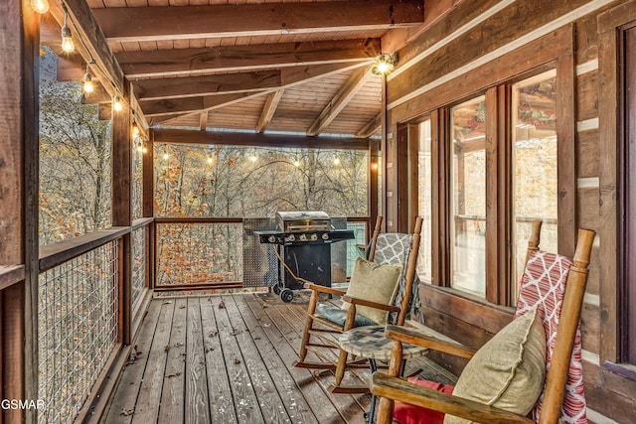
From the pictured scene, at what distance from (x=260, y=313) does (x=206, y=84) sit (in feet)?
8.51

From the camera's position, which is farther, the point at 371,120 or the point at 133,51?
the point at 371,120

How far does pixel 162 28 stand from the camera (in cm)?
263

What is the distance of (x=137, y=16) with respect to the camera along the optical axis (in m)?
2.60

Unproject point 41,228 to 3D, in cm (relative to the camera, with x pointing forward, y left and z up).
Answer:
(590, 414, -25)

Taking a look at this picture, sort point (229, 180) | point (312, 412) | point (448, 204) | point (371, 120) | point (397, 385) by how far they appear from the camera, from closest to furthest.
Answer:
1. point (397, 385)
2. point (312, 412)
3. point (448, 204)
4. point (371, 120)
5. point (229, 180)

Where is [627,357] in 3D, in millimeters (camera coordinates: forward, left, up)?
(1667, -1308, -617)

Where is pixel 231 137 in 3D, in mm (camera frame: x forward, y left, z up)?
(5773, 1272, 1090)

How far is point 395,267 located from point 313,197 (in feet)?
19.6

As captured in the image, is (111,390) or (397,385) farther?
(111,390)

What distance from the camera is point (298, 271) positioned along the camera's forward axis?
508 cm

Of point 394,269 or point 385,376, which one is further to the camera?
point 394,269

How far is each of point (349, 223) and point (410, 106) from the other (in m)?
3.10

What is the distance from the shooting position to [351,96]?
4.69m

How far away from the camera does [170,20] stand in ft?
8.67

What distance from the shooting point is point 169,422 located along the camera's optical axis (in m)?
2.25

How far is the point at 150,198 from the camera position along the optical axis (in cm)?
542

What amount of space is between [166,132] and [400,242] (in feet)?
13.2

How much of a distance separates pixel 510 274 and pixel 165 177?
6968 mm

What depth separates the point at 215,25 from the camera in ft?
8.96

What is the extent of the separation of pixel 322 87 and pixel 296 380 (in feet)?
11.2

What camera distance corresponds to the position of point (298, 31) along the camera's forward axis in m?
2.94

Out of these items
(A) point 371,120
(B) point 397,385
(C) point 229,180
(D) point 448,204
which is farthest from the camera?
(C) point 229,180
